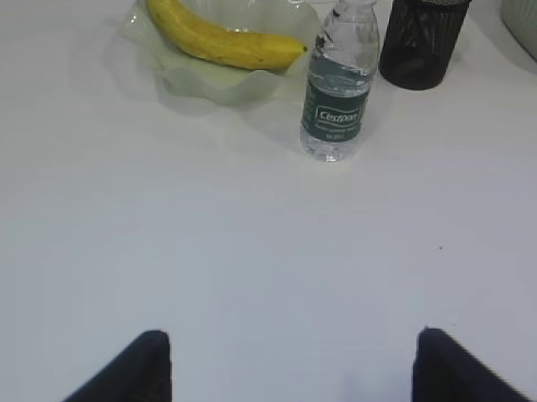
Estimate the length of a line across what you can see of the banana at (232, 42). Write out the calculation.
True size ≈ 17.2 cm
Endpoints: (145, 5), (289, 66)
Size in the image = √((289 - 145)² + (66 - 5)²) = 156 px
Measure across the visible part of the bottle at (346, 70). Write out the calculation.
True size ≈ 5.7 cm
Endpoints: (310, 63), (373, 75)
Size in the image = √((373 - 310)² + (75 - 63)²) = 64 px
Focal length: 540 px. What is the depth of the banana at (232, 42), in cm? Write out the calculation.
Depth = focal length · true size / size in the image = 540 · 17.2 / 156 = 59.5 cm
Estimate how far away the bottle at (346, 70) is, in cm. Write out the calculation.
Depth = focal length · true size / size in the image = 540 · 5.7 / 64 = 48.1 cm
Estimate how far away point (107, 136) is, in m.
0.55
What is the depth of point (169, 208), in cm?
49.2
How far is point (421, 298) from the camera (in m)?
0.45
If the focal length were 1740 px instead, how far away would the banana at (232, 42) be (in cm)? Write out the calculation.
Depth = focal length · true size / size in the image = 1740 · 17.2 / 156 = 191.8 cm
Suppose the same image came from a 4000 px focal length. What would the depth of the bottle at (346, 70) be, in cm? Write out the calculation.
Depth = focal length · true size / size in the image = 4000 · 5.7 / 64 = 356.2 cm
